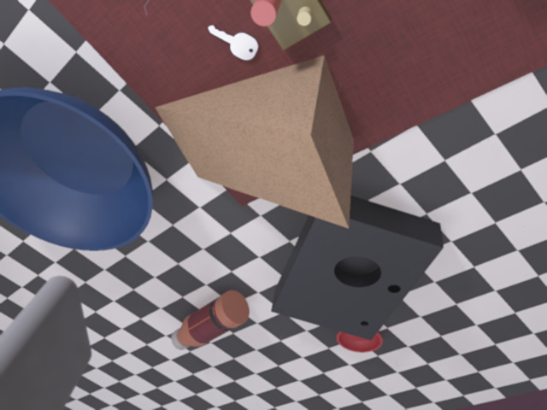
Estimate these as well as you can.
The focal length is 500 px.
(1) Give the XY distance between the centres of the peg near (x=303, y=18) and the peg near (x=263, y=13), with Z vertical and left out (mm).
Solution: 30 mm
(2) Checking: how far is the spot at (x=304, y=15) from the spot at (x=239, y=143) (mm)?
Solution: 111 mm
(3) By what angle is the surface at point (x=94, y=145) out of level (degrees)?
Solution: 0 deg
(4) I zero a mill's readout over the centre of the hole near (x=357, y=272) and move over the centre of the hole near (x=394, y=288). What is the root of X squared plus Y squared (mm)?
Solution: 47 mm
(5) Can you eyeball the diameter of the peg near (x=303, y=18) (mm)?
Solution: 11 mm
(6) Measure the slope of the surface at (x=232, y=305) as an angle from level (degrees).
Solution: 90 deg
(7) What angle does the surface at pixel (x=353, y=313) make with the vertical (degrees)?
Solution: 90 deg
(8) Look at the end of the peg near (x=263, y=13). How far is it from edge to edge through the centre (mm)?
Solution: 18 mm
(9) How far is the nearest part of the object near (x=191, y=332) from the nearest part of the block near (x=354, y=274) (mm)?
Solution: 45 mm
